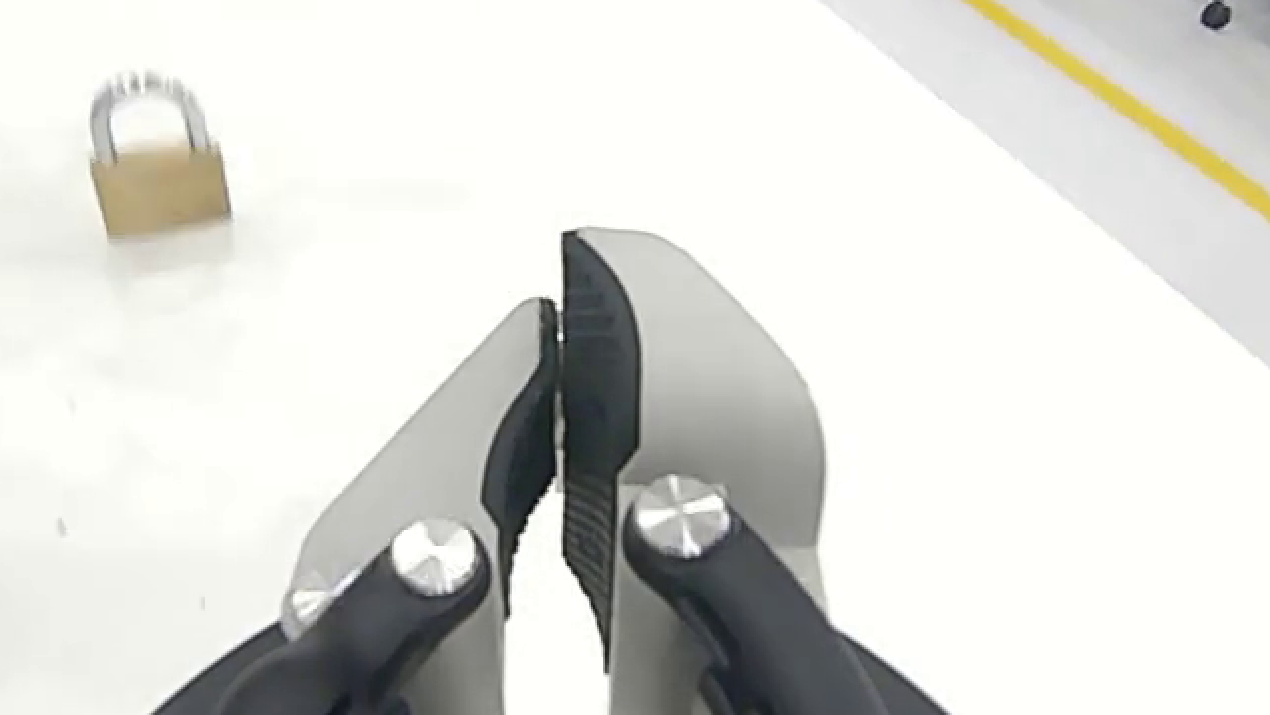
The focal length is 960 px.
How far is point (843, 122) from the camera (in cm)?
44.5
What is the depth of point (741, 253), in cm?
36.9
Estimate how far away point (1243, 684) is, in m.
0.255
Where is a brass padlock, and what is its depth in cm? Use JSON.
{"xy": [150, 188], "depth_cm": 34.0}
